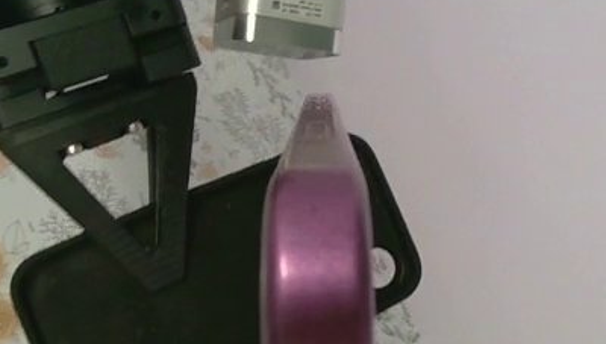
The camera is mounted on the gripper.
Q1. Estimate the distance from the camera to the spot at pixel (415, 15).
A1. 62.7 cm.

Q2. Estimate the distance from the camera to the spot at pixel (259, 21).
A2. 23.0 cm.

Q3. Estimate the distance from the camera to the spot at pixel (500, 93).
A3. 57.2 cm.

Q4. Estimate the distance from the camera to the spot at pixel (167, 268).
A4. 24.1 cm.

